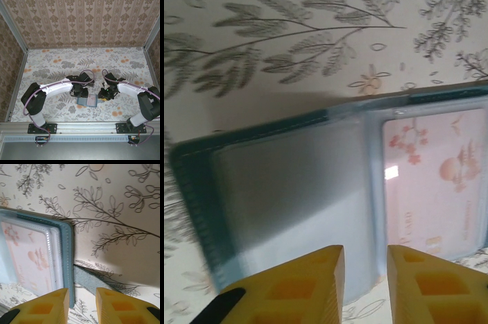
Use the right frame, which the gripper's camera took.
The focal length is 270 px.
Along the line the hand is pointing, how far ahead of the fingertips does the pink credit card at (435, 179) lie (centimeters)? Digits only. 5.0
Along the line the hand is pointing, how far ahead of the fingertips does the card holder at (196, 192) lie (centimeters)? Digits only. 1.8
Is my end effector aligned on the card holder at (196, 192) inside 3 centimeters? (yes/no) No
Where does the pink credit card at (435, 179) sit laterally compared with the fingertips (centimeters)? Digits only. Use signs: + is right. 3.6
